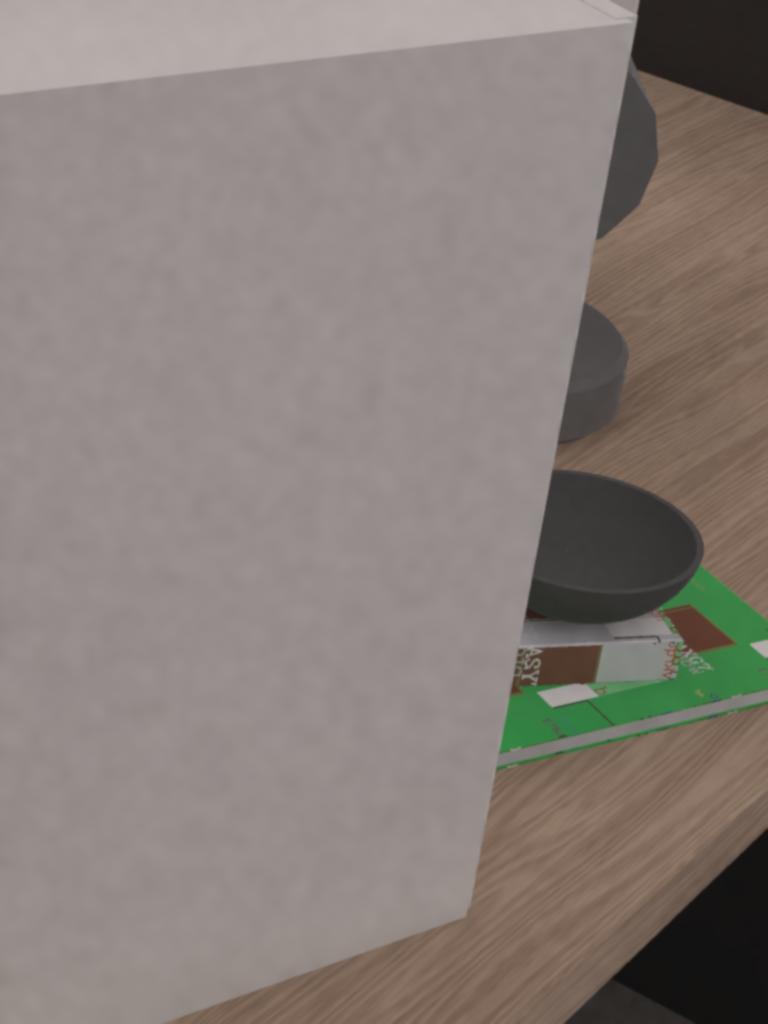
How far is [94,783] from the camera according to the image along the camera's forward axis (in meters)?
0.824

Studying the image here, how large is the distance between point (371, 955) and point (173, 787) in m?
0.138

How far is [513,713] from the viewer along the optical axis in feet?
3.542

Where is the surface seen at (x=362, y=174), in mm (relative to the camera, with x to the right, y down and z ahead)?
(-6, -99, 769)

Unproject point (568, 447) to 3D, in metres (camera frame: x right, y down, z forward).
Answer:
(0.092, -0.032, 1.315)

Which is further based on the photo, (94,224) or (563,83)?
(563,83)

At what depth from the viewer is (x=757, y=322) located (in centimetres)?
148.0

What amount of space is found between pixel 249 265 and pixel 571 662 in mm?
382

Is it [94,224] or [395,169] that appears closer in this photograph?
[94,224]

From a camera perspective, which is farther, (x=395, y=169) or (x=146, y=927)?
(x=146, y=927)

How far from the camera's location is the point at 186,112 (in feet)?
2.363

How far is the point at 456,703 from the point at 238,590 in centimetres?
12.2

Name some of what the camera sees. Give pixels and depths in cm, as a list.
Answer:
- bowl [609, 550]: 115.2 cm

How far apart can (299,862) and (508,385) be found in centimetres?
18.3

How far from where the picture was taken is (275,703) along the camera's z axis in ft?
2.807

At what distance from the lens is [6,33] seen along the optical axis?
0.722 meters

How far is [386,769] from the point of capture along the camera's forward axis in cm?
90.5

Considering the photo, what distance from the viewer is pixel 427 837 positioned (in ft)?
3.073
